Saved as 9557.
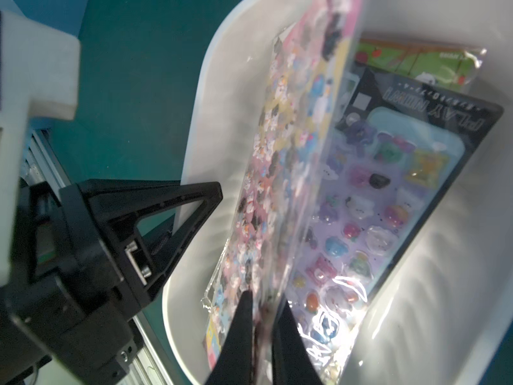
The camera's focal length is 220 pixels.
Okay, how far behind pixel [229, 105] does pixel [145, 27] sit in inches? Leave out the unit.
3.8
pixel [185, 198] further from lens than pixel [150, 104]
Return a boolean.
false
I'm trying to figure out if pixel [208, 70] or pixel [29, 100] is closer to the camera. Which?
pixel [29, 100]
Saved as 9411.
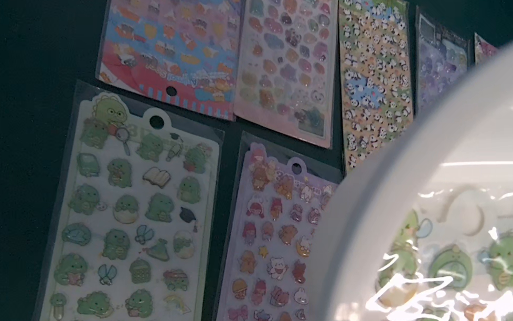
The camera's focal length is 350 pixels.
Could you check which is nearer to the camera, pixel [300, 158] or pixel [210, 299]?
pixel [210, 299]
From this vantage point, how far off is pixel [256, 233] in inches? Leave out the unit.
11.3
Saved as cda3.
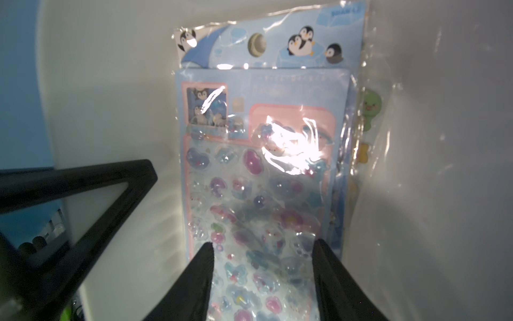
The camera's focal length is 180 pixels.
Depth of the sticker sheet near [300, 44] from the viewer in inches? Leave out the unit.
3.0
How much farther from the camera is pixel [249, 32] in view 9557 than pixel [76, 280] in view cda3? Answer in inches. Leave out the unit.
1.5
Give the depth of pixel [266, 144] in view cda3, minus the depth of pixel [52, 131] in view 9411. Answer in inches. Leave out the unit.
-6.8
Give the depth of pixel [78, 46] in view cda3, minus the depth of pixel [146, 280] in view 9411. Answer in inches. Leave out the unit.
-6.9
